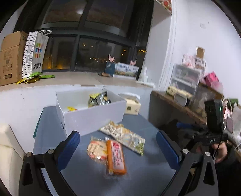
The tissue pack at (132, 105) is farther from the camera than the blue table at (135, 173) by 30.4 cm.
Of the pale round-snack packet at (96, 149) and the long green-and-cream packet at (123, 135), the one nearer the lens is the pale round-snack packet.
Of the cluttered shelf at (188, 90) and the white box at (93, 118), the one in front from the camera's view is the white box.
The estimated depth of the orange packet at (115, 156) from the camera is 25.1 cm.
